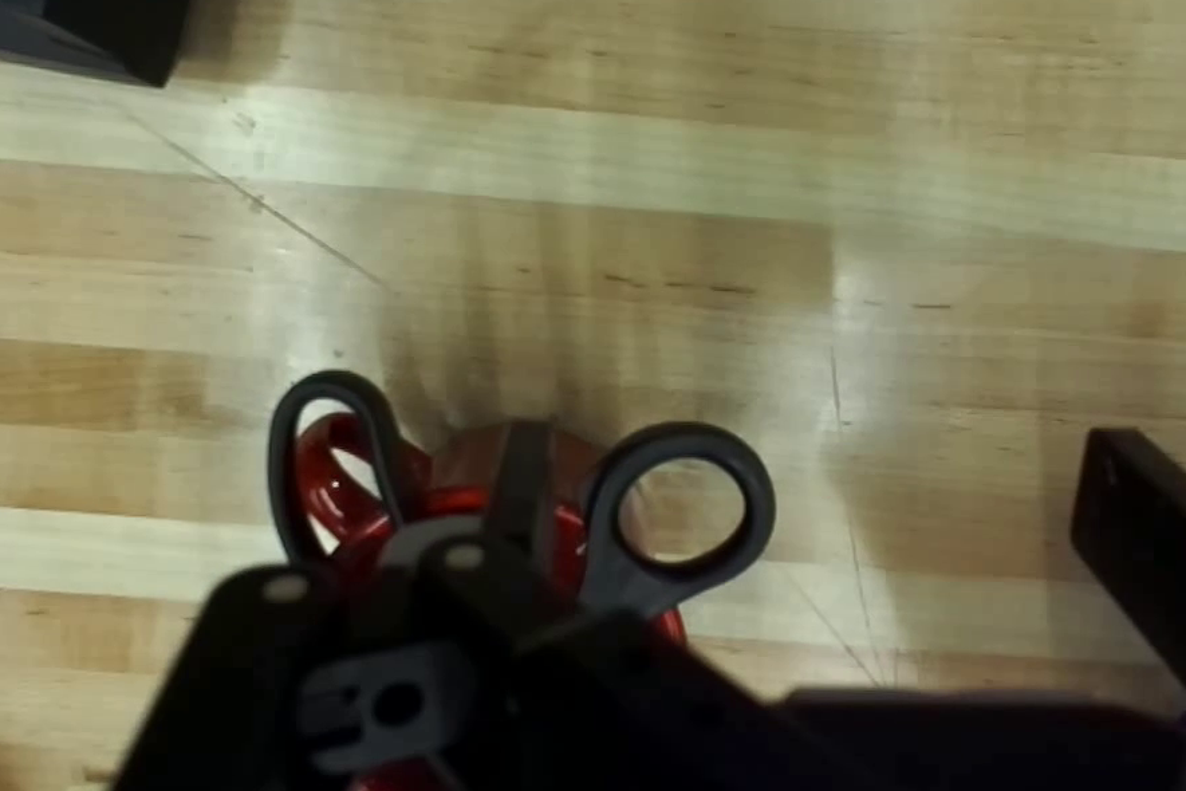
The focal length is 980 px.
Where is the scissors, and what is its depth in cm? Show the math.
Position in the image: (635, 582)
Edge pixels: (676, 604), (681, 422)
Apparent size = sqrt((681 - 676)^2 + (604 - 422)^2) = 182 px
Physical size ≈ 4.0 cm
Distance = focal length * physical size / apparent size = 980 * 4.0 / 182 = 21.5 cm
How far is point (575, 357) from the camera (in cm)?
29.3
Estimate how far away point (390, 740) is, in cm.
11.3
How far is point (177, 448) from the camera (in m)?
0.296
